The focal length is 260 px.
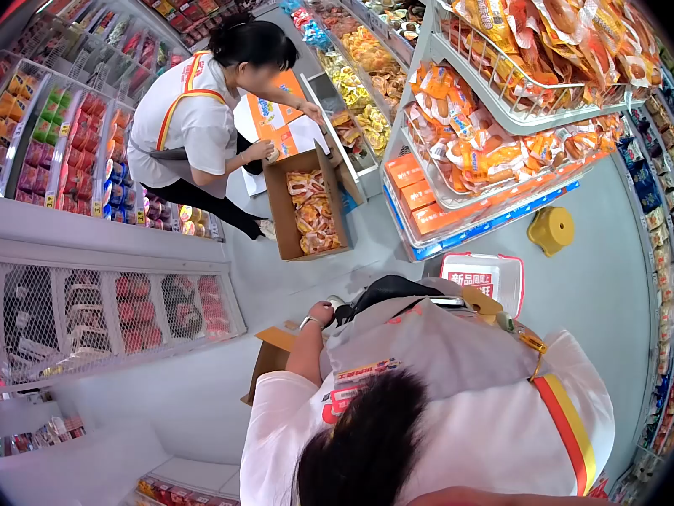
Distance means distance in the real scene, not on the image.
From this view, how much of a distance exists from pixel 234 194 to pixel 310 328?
119.5 cm

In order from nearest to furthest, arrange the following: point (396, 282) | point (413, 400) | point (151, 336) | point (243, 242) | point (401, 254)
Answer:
point (413, 400) < point (396, 282) < point (151, 336) < point (401, 254) < point (243, 242)

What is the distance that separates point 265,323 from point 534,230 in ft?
5.807

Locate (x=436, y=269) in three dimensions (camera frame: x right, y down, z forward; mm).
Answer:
(562, 90, 1387)

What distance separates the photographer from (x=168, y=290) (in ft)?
3.468

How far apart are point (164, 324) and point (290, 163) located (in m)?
1.134

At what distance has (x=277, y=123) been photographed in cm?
157.3

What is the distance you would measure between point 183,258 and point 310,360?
1080 millimetres

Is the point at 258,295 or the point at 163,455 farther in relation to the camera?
the point at 163,455

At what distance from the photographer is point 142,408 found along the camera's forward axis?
4.894 ft

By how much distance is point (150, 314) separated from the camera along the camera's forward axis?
87.7 cm

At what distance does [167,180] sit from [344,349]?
0.941 meters

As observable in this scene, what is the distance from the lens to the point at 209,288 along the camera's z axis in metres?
1.418

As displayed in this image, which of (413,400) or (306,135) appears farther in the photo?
(306,135)

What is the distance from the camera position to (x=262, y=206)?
1.636m

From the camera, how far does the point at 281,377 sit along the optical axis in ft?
1.263

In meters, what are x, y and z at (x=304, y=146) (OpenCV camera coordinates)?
(-0.198, -0.679, 1.545)

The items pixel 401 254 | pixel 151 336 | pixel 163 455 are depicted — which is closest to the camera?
pixel 151 336

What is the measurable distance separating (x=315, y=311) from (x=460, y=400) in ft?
1.771

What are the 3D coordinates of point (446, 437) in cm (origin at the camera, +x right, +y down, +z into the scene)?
(9.6, 15.6, 16.5)

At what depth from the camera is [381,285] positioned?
1.839 feet

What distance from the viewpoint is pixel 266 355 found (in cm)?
110.6

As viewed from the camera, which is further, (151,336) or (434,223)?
(151,336)
